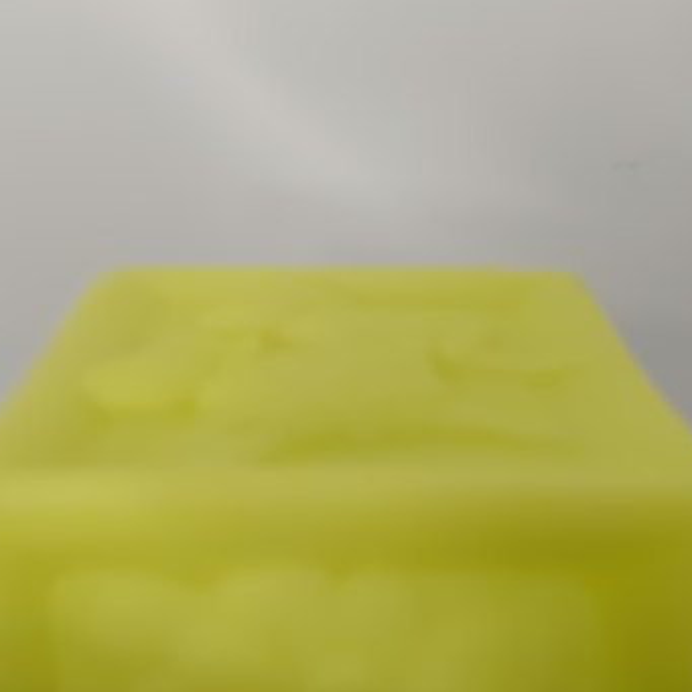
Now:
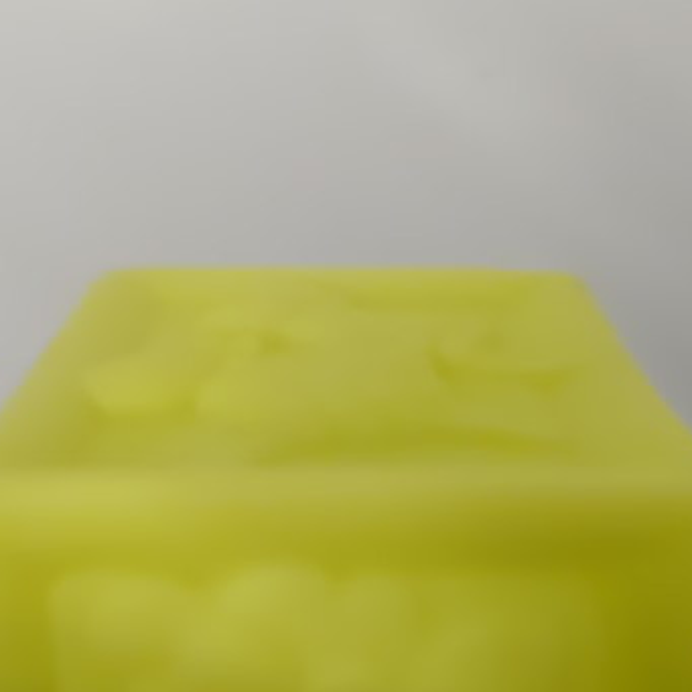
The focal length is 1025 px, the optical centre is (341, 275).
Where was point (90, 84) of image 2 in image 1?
out of view
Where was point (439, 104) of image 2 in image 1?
[548, 227]
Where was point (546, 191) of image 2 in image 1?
out of view
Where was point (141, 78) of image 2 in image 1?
out of view
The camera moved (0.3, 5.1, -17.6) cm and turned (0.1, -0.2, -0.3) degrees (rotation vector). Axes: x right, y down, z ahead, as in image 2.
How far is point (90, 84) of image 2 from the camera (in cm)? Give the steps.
In image 1: out of view, so can't triangulate
Depth by eye ≈ 35.0 cm
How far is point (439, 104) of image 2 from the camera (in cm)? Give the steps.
In image 1: (548, 227)
Lens distortion: small
Corrected for the turn = (548, 227) rotated by (-0.1, 0.2, 0.3) degrees = (552, 230)
Disparity in y = 230 - 104 = 126 px
Pixels from centre = 230 - 275 = -45 px
Depth = (focal length · move down - pixels from centre · move ahead) / disparity = (1025 · 5.1 - (-45) · (-17.6)) / 126 = (5227.5 - 792) / 126 = 4435.5 / 126 = 35.2 cm
